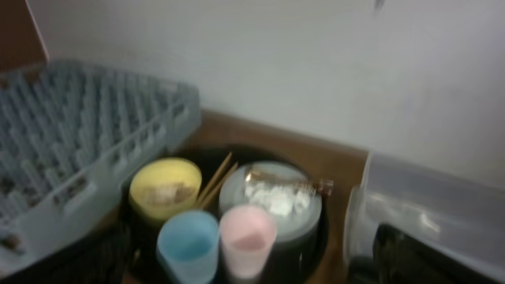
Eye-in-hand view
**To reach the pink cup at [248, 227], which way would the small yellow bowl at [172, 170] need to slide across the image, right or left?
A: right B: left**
A: right

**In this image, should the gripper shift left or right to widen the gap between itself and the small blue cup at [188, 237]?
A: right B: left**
A: right

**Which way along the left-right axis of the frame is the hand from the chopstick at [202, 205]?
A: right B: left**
A: right

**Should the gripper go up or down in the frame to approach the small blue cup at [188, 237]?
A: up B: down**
B: down

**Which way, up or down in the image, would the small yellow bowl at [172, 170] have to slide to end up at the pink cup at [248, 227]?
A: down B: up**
A: down

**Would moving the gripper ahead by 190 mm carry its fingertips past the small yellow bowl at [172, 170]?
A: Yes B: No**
B: No

